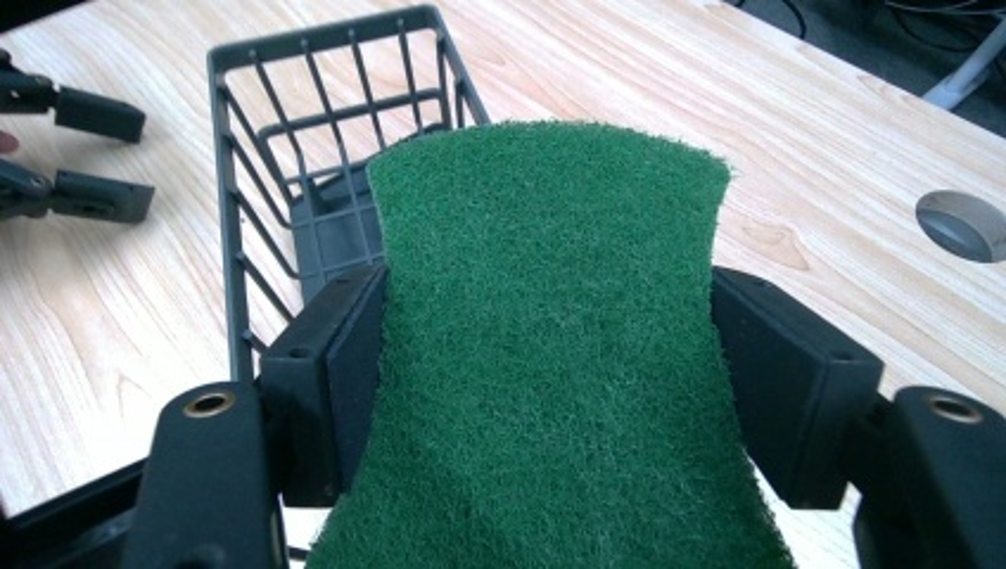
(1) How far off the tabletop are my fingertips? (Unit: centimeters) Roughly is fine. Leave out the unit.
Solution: 12
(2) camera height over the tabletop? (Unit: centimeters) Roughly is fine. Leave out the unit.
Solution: 22
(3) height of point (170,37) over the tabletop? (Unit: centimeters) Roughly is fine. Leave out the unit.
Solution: 0
